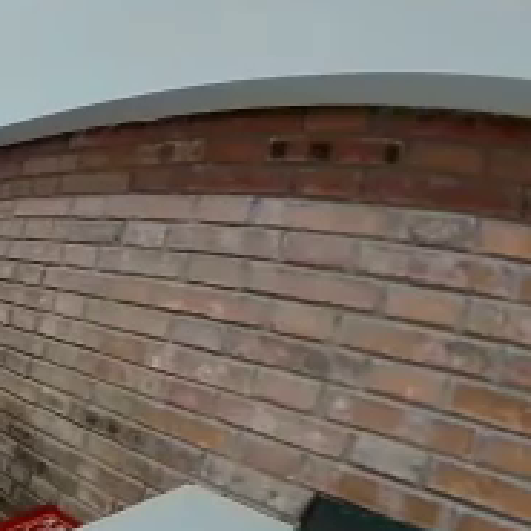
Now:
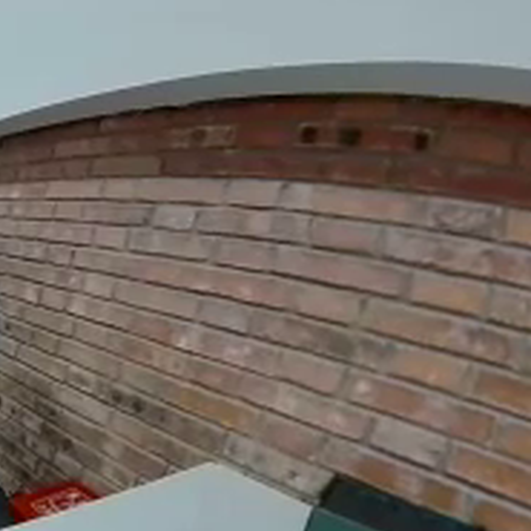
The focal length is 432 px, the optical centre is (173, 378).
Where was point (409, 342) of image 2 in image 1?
[385, 357]
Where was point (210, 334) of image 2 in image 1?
[184, 353]
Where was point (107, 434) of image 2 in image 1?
[82, 457]
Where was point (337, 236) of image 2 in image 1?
[309, 251]
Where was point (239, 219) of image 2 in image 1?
[210, 235]
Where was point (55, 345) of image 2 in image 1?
[27, 367]
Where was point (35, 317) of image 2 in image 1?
[6, 338]
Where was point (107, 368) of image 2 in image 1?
[80, 390]
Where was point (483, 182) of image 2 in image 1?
[456, 192]
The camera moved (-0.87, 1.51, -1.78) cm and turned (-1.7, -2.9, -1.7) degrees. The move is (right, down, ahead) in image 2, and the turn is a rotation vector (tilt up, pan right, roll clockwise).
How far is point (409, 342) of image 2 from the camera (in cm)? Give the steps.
In image 1: (385, 357)
Lens distortion: too large to triangulate
Depth ~ 62.1 cm
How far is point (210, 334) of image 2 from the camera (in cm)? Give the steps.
In image 1: (184, 353)
Lens distortion: small
Corrected for the turn = (184, 353) rotated by (1.7, 2.9, 1.7) degrees = (207, 341)
Parallax in y = 341 - 334 = 7 px, too small to triangulate
Depth ~ 84.4 cm
